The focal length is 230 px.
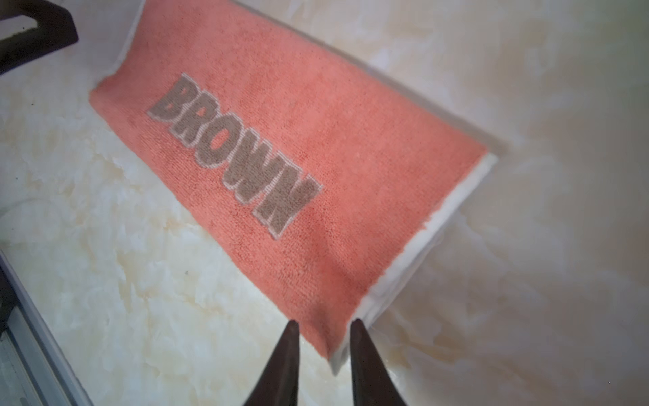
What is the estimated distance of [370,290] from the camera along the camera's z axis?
108mm

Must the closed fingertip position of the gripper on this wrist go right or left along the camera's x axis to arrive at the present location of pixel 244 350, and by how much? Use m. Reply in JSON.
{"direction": "left", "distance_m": 0.050}

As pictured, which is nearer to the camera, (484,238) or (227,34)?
(484,238)

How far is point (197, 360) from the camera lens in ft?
0.525

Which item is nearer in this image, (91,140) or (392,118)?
(392,118)

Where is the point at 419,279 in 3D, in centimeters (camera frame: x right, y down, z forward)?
(5.0, 3.8, 11.9)

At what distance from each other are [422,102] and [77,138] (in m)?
0.332

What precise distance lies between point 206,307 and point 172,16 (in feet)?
0.702

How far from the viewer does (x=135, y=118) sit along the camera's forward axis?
17.1 centimetres

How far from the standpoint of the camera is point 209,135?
0.149 meters

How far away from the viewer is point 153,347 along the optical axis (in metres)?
0.175

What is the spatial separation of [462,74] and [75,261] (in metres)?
0.349

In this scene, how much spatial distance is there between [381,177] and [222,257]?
12.1cm

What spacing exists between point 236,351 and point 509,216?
0.175 metres

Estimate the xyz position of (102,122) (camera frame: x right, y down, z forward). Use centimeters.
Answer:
(-22.0, -7.5, 22.7)

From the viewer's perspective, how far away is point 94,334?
19.9 cm

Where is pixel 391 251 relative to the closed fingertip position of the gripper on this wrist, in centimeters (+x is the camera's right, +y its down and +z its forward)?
(3.4, -2.9, 1.4)

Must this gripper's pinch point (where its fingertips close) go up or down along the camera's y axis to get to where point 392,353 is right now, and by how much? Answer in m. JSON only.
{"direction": "down", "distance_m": 0.024}

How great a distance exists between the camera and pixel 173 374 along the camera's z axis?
166 mm

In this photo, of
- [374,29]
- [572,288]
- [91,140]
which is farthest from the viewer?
[91,140]

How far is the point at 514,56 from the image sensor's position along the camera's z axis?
0.115 metres

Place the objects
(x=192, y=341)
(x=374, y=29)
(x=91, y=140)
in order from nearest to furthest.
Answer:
(x=374, y=29)
(x=192, y=341)
(x=91, y=140)

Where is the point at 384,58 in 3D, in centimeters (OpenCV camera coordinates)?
(3.7, -8.1, 13.7)

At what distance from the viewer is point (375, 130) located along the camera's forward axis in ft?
0.392

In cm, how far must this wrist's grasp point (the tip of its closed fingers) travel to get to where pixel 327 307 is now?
1.6

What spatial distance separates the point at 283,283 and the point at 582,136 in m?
0.155

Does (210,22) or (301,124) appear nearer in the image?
(301,124)
